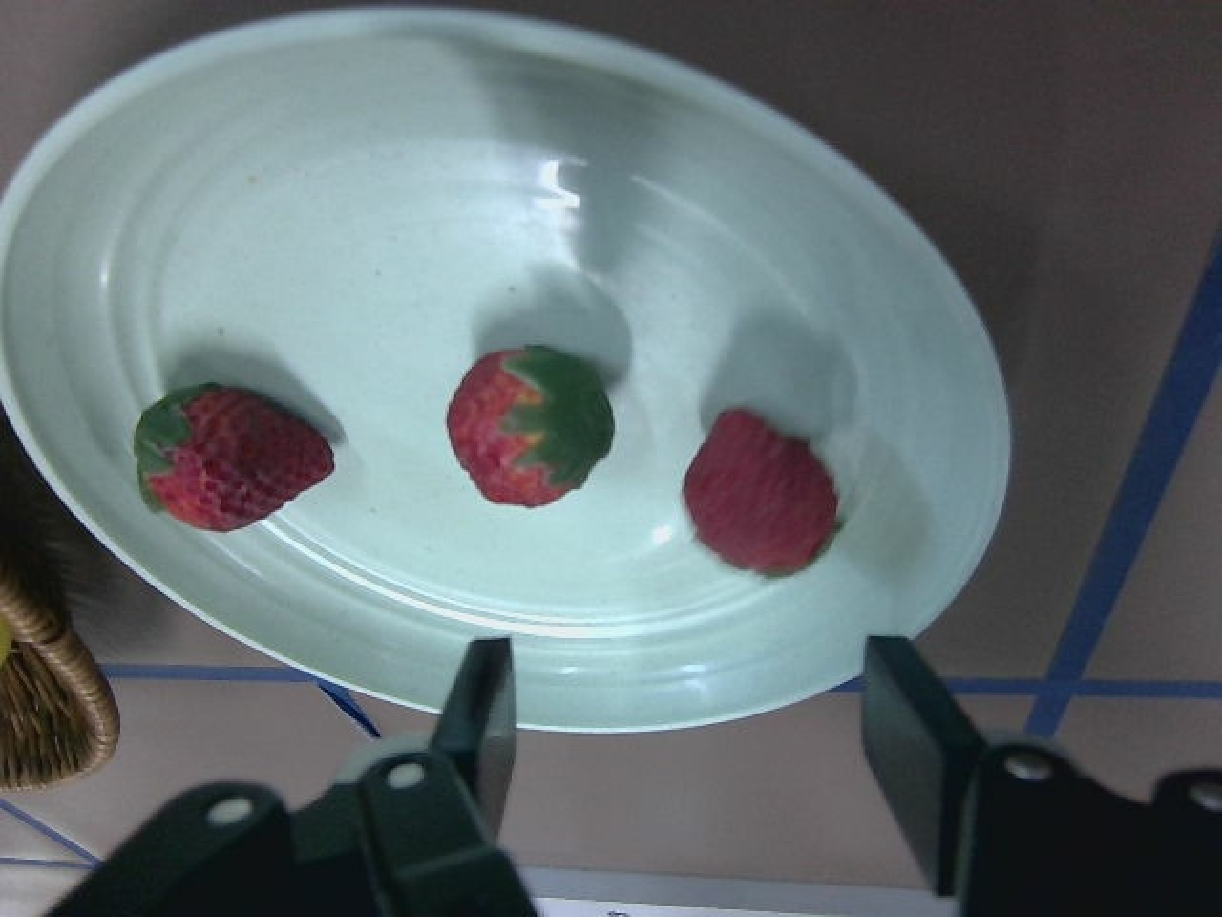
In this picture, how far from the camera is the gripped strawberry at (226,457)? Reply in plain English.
Roughly 0.182 metres from the viewpoint.
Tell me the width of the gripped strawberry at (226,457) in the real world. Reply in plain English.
Looks like 0.033 metres.
